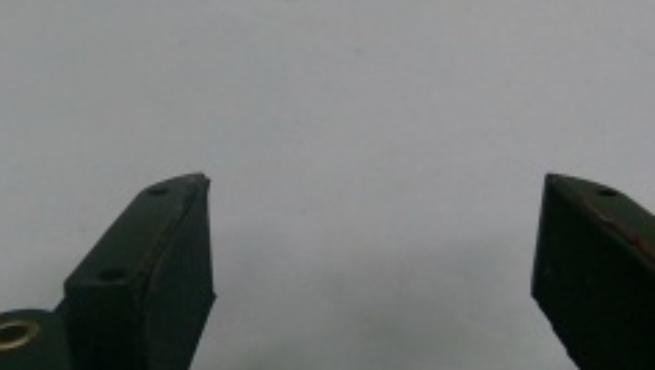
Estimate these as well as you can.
Prompt: what is distance of the spot at pixel (9,89) to the camera
Response: ~16.1cm.

Prompt: Depth to the spot at pixel (6,4), please.
Response: ~18.1cm.

Prompt: Give the range difference of the spot at pixel (26,37) relative to the spot at pixel (122,260).
Response: ~10.1cm.

Prompt: Say how far the spot at pixel (6,4) is from the spot at pixel (26,37).
Response: ~1.8cm.

Prompt: which is nearer, the spot at pixel (51,271) or the spot at pixel (120,241)
Response: The spot at pixel (120,241).

Prompt: How far does the camera sit from the spot at pixel (612,321)?
Response: ~8.1cm.

